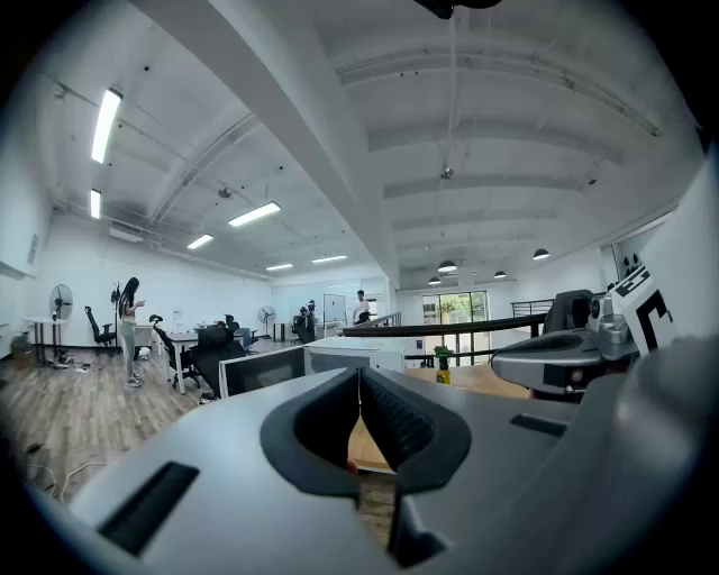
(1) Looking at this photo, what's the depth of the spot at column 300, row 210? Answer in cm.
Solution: 399 cm
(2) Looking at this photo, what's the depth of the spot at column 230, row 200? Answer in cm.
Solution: 321 cm
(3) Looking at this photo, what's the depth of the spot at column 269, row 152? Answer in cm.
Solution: 227 cm
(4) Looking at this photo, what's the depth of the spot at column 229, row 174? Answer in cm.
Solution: 251 cm
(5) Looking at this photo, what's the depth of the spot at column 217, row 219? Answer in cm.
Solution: 374 cm
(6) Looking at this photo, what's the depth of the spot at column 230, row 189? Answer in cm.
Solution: 290 cm
